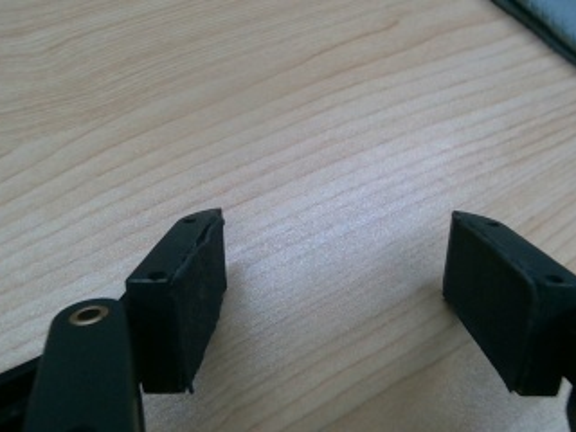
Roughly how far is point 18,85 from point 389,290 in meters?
0.153

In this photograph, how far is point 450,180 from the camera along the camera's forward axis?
12.5 centimetres

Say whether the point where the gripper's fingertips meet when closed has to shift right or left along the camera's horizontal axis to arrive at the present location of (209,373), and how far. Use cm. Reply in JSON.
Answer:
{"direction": "left", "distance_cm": 3.2}

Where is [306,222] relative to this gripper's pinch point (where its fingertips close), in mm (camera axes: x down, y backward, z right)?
(-6, -5, -7)

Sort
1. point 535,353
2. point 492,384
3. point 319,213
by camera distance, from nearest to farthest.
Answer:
point 535,353, point 492,384, point 319,213

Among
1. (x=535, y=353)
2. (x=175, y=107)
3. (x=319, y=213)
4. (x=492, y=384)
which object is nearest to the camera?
(x=535, y=353)

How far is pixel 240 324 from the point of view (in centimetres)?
10.2

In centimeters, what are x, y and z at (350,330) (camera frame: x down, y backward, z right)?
(3.0, -10.1, 1.6)

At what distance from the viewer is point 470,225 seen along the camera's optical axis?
84 millimetres

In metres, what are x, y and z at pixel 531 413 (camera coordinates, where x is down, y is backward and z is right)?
(0.047, -0.091, 0.058)

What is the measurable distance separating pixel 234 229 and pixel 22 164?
7.6 centimetres

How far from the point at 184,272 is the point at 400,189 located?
0.079 meters

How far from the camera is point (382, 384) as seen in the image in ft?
0.310

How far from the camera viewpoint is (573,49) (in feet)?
0.509

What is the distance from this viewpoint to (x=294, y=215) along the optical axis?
0.119 meters

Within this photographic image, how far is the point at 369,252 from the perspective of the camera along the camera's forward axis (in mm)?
112

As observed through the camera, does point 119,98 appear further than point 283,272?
Yes

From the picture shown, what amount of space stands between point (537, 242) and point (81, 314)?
0.119 meters

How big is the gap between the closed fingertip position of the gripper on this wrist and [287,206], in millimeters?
19

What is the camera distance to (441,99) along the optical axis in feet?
0.473

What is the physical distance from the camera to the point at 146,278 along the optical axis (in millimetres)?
65

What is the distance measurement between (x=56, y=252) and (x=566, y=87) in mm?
188

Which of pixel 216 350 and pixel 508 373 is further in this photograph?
pixel 216 350

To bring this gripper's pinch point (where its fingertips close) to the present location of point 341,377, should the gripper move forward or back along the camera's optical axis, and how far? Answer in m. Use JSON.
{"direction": "back", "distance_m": 0.018}

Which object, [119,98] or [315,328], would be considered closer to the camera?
[315,328]

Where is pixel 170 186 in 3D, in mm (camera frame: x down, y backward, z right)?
(-9, -125, -37)

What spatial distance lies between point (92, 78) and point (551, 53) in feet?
0.607
